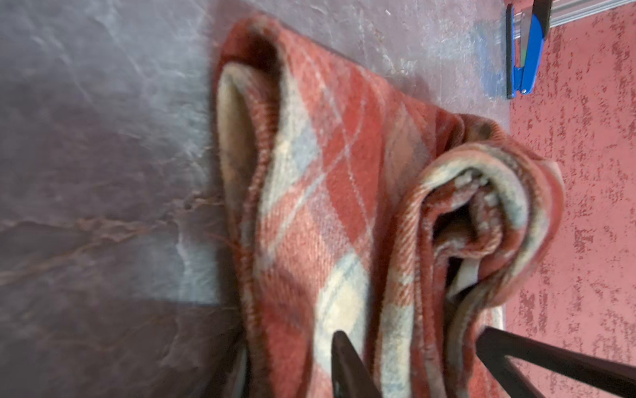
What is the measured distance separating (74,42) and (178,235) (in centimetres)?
5.2

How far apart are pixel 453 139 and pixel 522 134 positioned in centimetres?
54.7

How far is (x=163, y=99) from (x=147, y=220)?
33mm

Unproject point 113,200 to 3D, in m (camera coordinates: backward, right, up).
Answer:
(-0.065, -0.053, 0.000)

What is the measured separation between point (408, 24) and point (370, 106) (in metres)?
0.124

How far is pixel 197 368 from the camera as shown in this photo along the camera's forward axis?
8.5 centimetres

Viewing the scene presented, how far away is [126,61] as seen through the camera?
0.217 ft

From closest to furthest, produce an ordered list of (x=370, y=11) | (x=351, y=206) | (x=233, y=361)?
(x=233, y=361) → (x=351, y=206) → (x=370, y=11)

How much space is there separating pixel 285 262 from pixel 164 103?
0.059 meters

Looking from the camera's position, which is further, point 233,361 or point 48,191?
point 233,361

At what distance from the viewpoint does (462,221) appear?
0.162m

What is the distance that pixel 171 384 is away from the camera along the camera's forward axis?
0.078 metres

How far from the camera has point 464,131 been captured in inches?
7.94

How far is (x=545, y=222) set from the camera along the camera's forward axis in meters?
0.146

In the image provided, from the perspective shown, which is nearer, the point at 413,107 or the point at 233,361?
the point at 233,361

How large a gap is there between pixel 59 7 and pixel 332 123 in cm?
7.9

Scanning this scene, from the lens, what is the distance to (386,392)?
136 mm

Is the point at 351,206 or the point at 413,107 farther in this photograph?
the point at 413,107

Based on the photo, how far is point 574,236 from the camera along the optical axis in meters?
0.575

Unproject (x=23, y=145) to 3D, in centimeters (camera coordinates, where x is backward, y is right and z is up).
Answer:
(-5.2, -6.4, 1.1)

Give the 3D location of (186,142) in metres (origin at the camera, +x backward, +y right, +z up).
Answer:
(-0.080, -0.041, 0.016)

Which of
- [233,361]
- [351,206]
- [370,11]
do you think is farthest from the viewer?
[370,11]

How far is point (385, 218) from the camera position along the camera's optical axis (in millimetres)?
145
